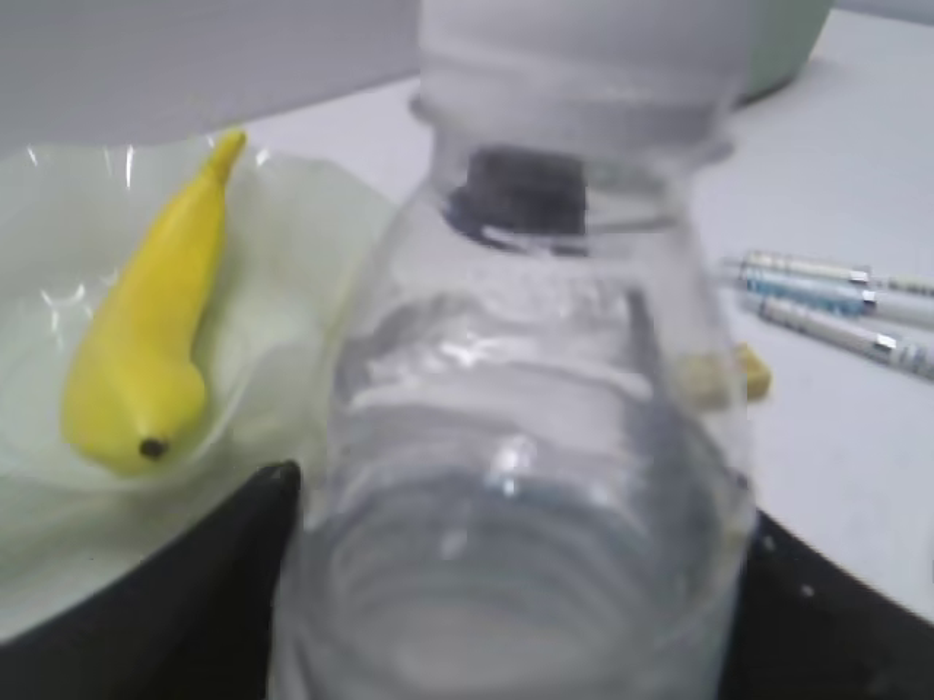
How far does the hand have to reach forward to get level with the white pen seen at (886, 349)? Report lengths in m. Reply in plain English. Ignoring sideways offset, the white pen seen at (886, 349) is ahead of the fingertips along the gripper's axis by 0.150 m.
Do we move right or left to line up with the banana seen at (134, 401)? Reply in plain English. Compared with the jaws, the banana seen at (134, 401) is off to the left.
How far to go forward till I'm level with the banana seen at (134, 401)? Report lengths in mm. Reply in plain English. The approach-axis offset between the TCP and the banana seen at (134, 401) is 53 mm.
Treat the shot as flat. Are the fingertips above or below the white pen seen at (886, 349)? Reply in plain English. In the shot, the fingertips are below the white pen seen at (886, 349).
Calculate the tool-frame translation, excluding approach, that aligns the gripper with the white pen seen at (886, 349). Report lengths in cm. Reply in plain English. To line the gripper up with the white pen seen at (886, 349) in its own frame, it should move 15.3 cm right and 3.0 cm down.
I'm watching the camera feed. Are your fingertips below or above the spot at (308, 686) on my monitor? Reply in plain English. In the frame, the fingertips are above the spot at (308, 686).
